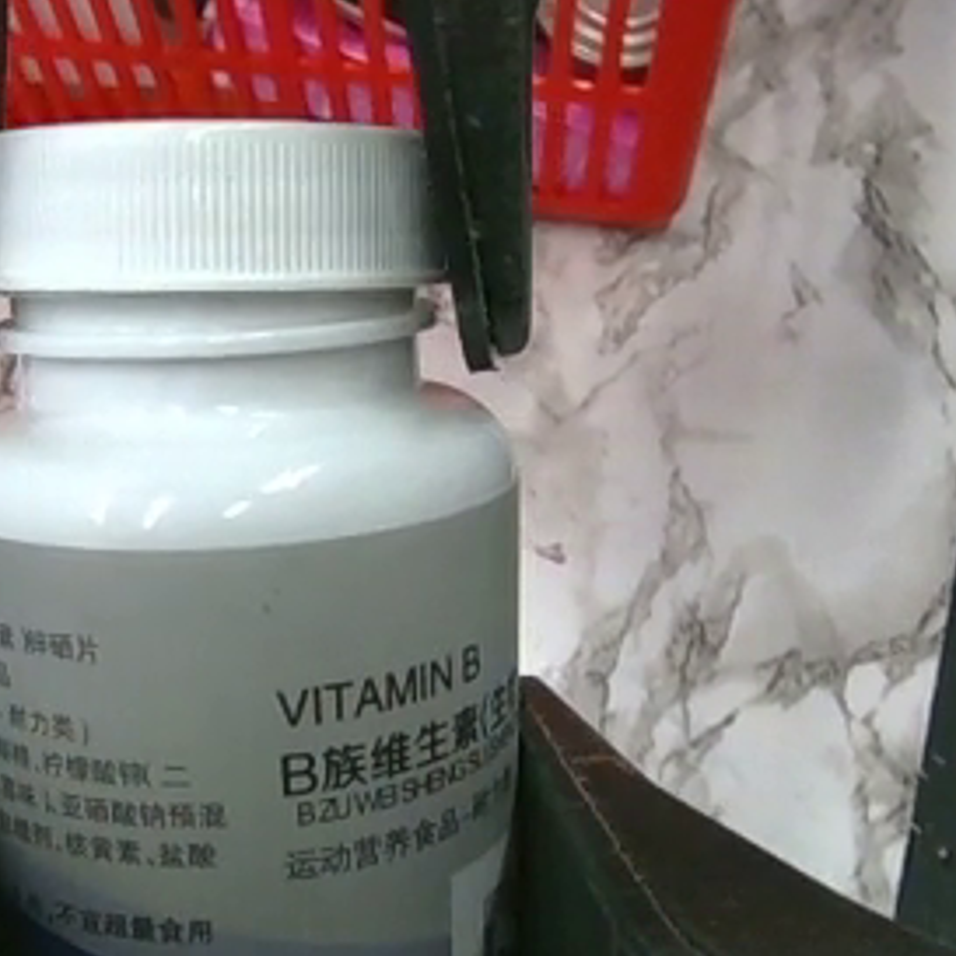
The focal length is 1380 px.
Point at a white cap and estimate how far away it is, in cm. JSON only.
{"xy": [148, 204], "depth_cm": 9.6}
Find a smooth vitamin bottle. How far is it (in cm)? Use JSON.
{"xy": [225, 541], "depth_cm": 9.6}
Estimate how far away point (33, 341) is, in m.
0.102
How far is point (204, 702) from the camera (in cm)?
9.8
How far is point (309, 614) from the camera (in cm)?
9.8
